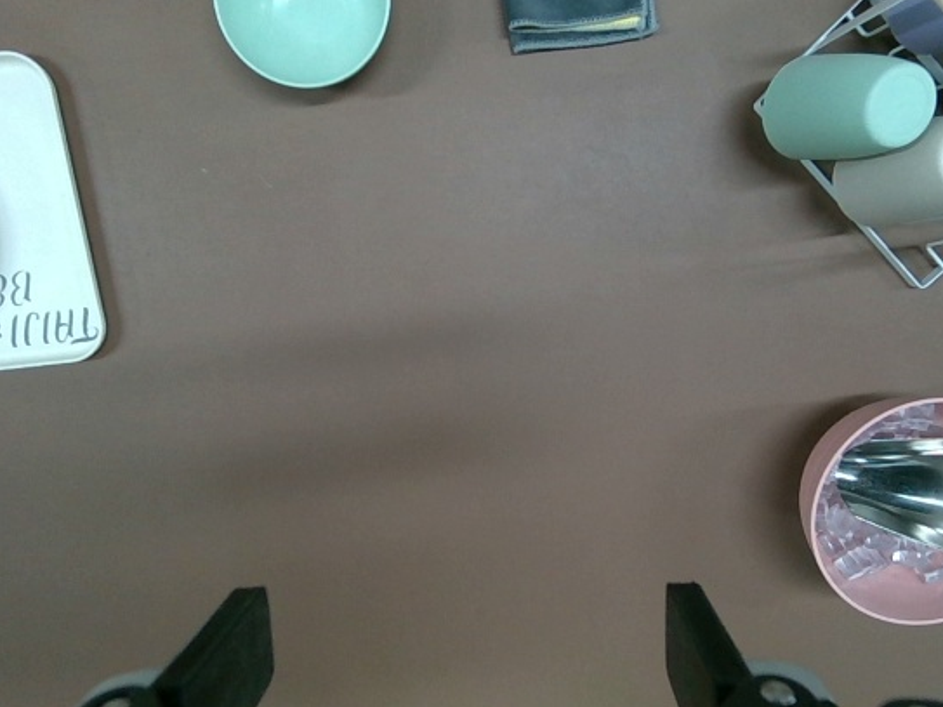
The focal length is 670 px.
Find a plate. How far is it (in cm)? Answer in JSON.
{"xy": [26, 282], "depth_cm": 59.7}
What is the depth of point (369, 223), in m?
0.593
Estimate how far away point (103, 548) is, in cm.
64.3
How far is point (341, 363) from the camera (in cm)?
61.4
